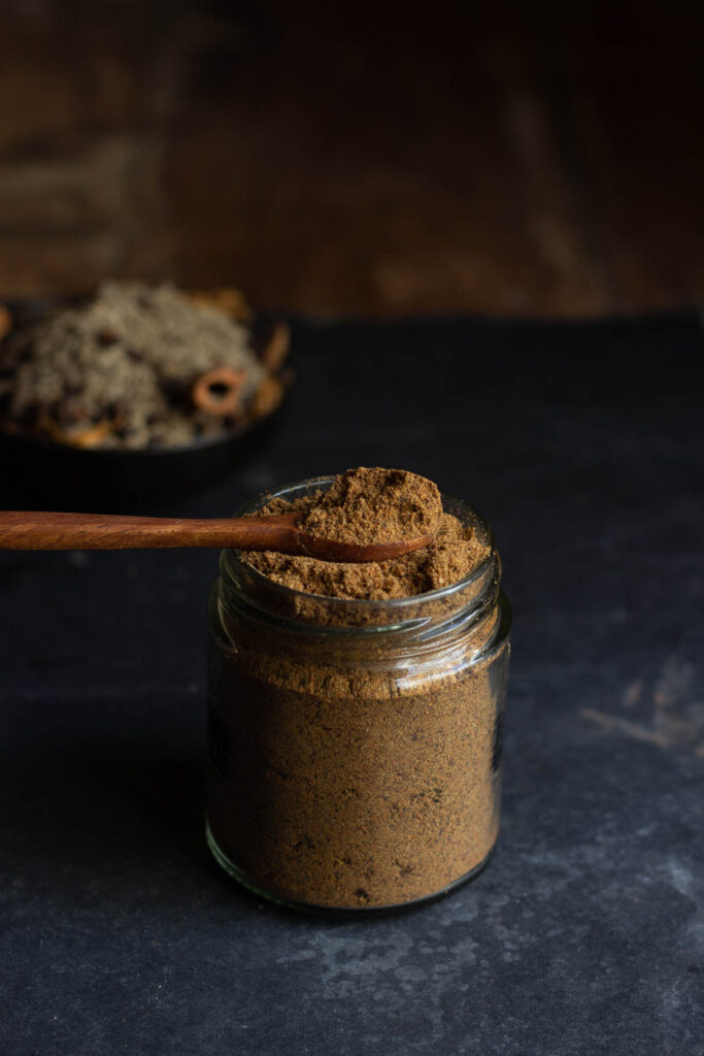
Prompt: how long the jar rim is, in centimeters? Leave out the unit.
Response: 6.3

Prompt: Tell me how far into the scene the jar rim sits, measured from the camera. Use centimeters. Leave out the unit.
Response: 46.3

